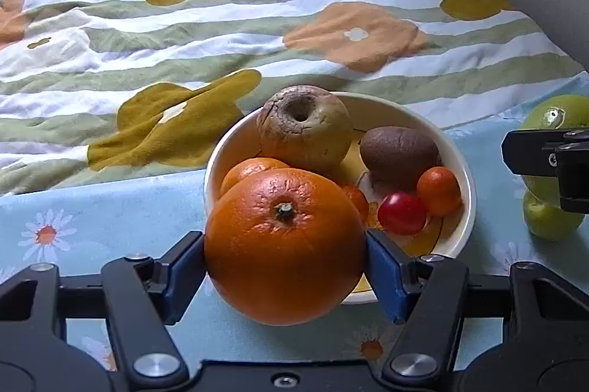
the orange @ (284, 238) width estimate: 5.1 centimeters
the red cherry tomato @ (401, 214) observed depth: 29.7 centimeters
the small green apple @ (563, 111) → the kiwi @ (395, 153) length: 17.4 centimeters
